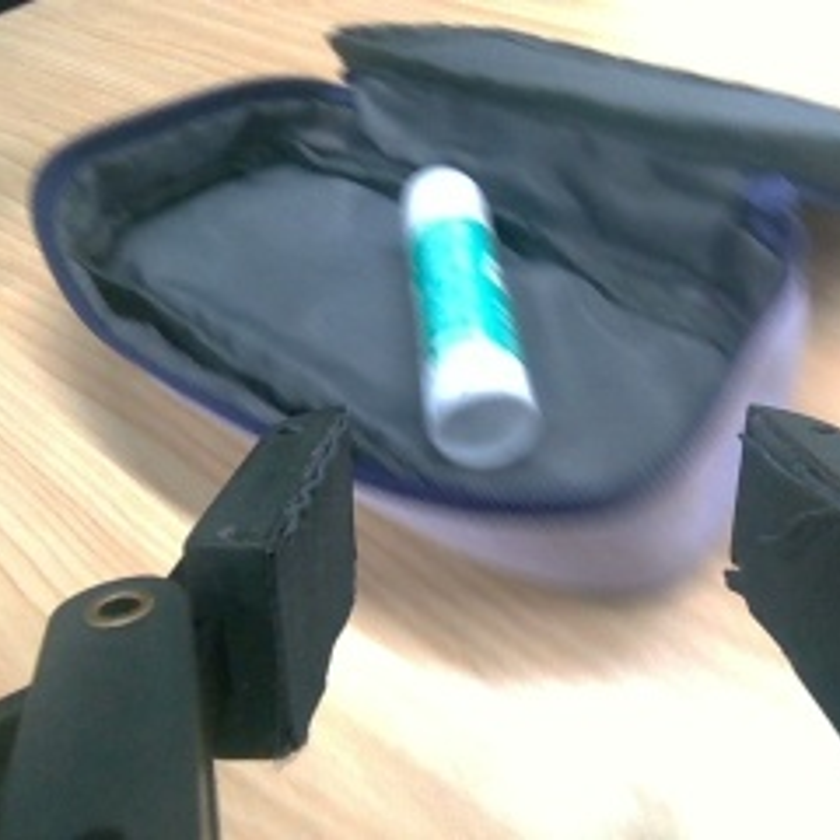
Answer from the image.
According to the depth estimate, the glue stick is 171 mm from the camera.
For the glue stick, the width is 23 mm.
